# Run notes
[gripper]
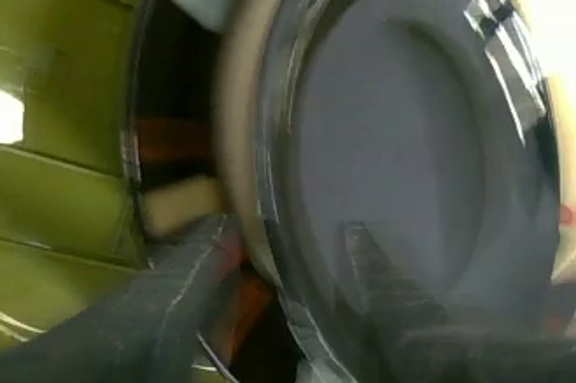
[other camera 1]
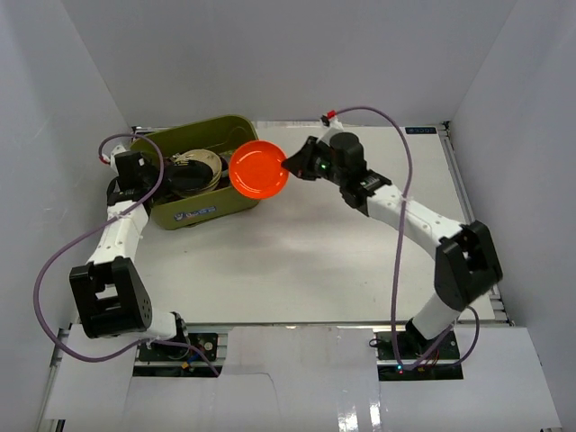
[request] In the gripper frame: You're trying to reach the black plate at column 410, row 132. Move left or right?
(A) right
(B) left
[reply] A
